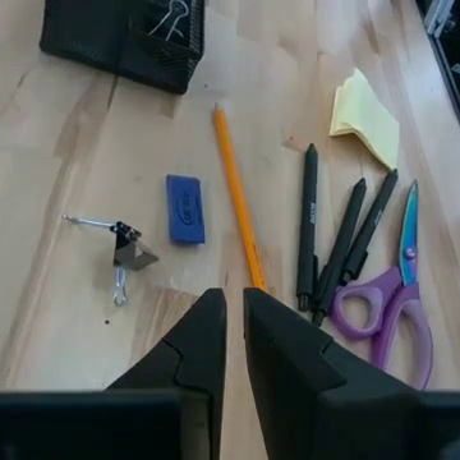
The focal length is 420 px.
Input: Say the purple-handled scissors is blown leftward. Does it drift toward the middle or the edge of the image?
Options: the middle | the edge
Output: the middle
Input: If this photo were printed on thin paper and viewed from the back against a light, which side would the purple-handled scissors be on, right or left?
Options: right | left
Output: left
